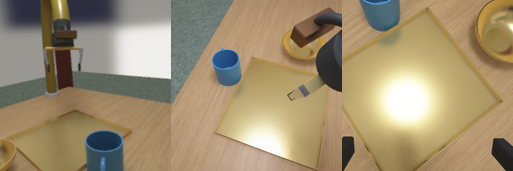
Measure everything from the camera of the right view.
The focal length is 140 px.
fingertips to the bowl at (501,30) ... 15 inches.
